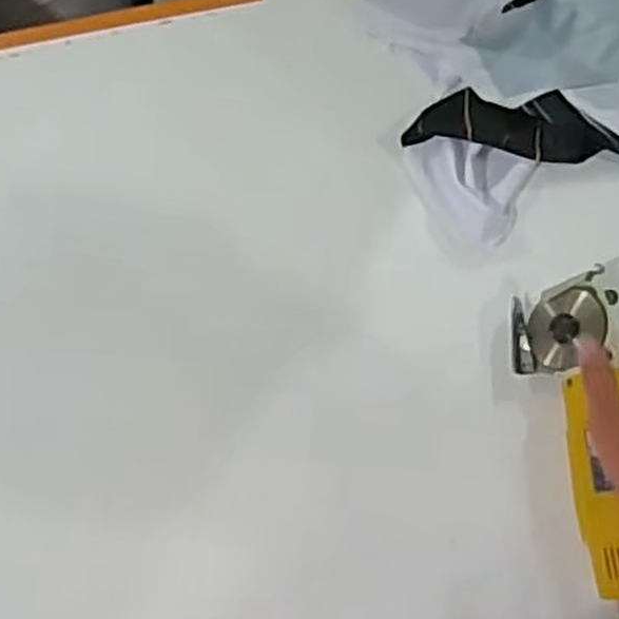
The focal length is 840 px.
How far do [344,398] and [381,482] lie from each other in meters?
0.077

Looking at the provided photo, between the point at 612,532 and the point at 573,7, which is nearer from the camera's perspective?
the point at 612,532

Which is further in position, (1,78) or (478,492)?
(1,78)

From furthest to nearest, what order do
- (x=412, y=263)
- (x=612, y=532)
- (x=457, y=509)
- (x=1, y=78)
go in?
(x=1, y=78)
(x=412, y=263)
(x=457, y=509)
(x=612, y=532)

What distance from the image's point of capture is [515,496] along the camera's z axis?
0.653 meters

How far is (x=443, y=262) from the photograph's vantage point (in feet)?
2.360

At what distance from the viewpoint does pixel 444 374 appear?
0.699 m

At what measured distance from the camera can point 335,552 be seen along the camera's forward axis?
0.677 metres

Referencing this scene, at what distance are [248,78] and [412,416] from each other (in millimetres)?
359

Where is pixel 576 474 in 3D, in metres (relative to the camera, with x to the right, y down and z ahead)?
(0.204, 0.126, 0.630)

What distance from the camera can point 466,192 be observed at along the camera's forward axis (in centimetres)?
72.9

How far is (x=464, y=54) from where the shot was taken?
77.8 cm

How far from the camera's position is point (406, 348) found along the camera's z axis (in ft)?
2.338

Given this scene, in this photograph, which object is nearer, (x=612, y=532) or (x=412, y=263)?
(x=612, y=532)

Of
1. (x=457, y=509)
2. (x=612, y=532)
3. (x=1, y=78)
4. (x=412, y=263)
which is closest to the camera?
(x=612, y=532)

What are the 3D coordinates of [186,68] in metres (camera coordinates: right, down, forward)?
(-0.117, -0.232, 0.812)

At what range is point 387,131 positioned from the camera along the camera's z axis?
2.539 ft

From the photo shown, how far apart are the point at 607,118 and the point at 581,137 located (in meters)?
0.029

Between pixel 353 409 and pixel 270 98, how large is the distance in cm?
30.9

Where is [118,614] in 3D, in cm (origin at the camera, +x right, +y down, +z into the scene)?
(-14.9, 23.9, 66.1)

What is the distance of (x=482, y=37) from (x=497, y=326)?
11.19 inches

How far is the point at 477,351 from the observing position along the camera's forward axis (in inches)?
27.33

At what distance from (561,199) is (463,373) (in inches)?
7.25
